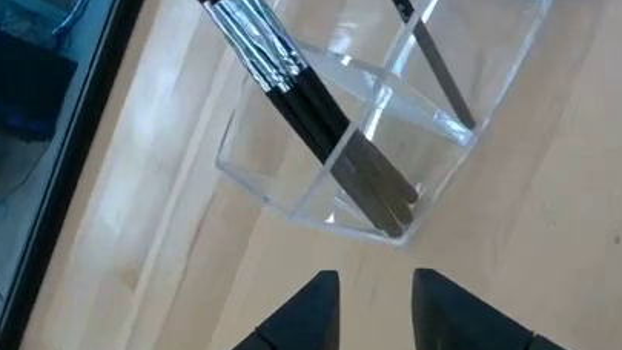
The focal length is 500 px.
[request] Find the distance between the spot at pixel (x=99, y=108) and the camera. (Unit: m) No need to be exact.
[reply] Roughly 0.45 m
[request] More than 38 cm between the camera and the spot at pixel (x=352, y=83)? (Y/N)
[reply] N
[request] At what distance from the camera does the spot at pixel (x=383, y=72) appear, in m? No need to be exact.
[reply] Roughly 0.26 m
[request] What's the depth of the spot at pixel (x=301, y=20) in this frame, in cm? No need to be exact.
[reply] Roughly 30 cm
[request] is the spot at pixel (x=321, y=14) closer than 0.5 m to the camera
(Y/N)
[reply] Y
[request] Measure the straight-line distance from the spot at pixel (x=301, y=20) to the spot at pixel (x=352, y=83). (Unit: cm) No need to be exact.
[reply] Roughly 6 cm
